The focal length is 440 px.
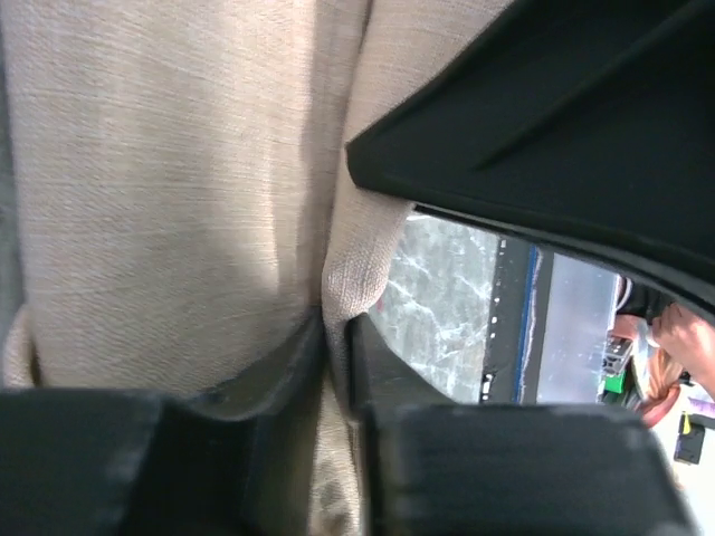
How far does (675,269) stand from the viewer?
72 millimetres

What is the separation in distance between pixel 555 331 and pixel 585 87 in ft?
1.259

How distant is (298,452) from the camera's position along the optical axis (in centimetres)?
9.0

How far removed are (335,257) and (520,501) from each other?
0.329 feet

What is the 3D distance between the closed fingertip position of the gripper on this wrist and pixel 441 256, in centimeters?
9.8

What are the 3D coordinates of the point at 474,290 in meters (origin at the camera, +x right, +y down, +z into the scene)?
(0.072, 0.012, 0.268)

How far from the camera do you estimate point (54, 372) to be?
8.7 centimetres

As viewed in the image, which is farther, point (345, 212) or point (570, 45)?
point (345, 212)

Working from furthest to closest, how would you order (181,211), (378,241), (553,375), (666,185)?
(553,375)
(378,241)
(181,211)
(666,185)

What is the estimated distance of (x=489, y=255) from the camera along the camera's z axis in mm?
279

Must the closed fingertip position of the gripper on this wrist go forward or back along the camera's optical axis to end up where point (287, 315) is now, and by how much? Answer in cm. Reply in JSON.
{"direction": "back", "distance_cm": 1.9}

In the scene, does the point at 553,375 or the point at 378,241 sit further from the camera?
the point at 553,375

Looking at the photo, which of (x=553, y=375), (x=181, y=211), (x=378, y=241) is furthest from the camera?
(x=553, y=375)

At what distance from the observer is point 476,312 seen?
0.274m

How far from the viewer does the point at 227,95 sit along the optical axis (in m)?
0.106

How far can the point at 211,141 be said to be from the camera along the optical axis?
104 millimetres

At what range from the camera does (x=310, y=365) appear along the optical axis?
10.4 centimetres

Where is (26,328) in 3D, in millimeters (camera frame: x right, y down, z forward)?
(-66, 12, 87)

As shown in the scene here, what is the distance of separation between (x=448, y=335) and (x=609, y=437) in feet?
0.724

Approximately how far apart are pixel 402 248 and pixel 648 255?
12.7cm

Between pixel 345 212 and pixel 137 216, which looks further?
pixel 345 212

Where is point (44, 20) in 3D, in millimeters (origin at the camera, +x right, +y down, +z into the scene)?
(-57, -46, 79)

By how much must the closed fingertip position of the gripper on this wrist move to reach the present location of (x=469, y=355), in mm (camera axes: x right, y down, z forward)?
(78, 36, 127)

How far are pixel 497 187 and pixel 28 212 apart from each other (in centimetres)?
9.3

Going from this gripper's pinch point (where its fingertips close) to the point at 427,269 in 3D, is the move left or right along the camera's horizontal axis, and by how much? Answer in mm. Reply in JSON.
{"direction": "right", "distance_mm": 41}

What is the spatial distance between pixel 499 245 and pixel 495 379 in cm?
10.0

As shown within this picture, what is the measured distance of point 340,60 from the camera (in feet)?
0.440
